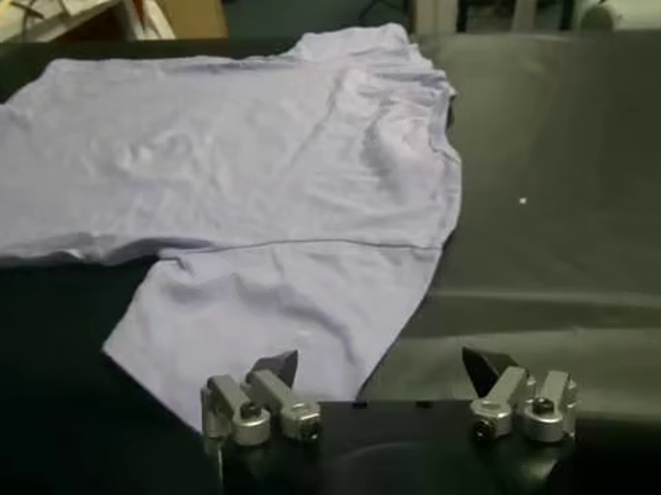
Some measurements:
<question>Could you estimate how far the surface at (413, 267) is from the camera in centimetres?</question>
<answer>Around 32.2 cm.</answer>
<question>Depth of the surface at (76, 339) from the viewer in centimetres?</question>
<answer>Around 29.9 cm.</answer>
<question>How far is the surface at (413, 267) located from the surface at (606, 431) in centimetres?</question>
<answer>Around 15.5 cm.</answer>
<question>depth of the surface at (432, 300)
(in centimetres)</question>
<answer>Around 29.9 cm.</answer>
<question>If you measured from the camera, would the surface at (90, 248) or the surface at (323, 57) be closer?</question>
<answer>The surface at (90, 248).</answer>
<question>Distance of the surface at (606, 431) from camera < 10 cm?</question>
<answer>No.</answer>
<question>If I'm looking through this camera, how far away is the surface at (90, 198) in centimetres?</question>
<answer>Around 40.7 cm.</answer>
